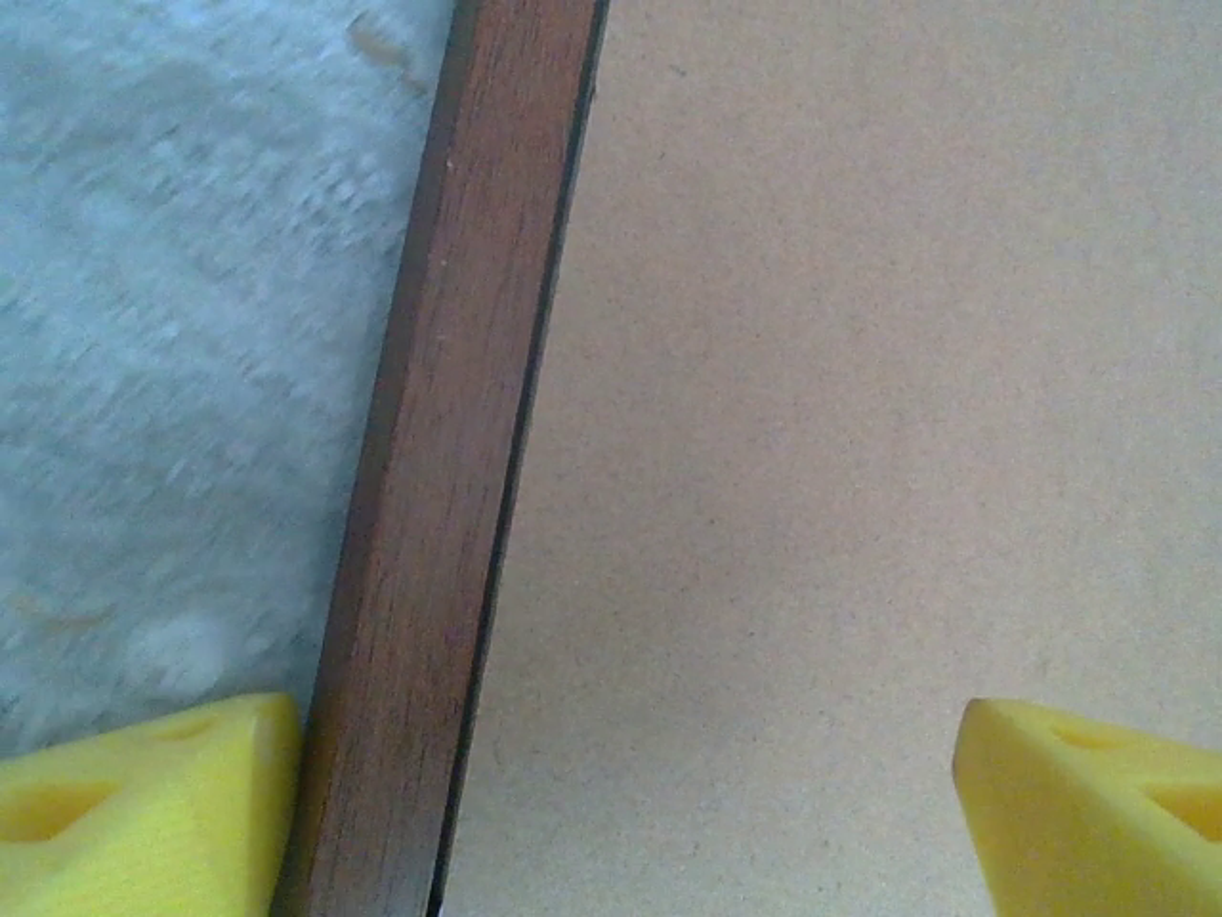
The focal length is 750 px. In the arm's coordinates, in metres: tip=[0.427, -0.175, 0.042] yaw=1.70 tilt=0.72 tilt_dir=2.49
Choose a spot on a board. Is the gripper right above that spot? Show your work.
Board: pixel (821, 440)
Going straight down, the gripper lands at: (545, 695)
Error right in the picture ≈ 0.057 m
Error up in the picture ≈ 0.041 m
Picture right, in the arm's axes = (cos(yaw), sin(yaw)) = (cos(1.70), sin(1.70)) = (-0.129, 0.992)
Picture up, in the arm's axes = (-sin(yaw), cos(yaw)) = (-0.992, -0.129)
Move = error right * picture right + error up * picture up = 0.057 * (-0.129, 0.992) + 0.041 * (-0.992, -0.129) = (-0.048, 0.051) m
Goal = tip + move = (0.427, -0.175) + (-0.048, 0.051) = (0.379, -0.124) m
Distance to move = sqrt((-0.048)^2 + 0.051^2) = 0.070 m
Lined up (within 0.02 m)? 0.070 >= 0.02, so no
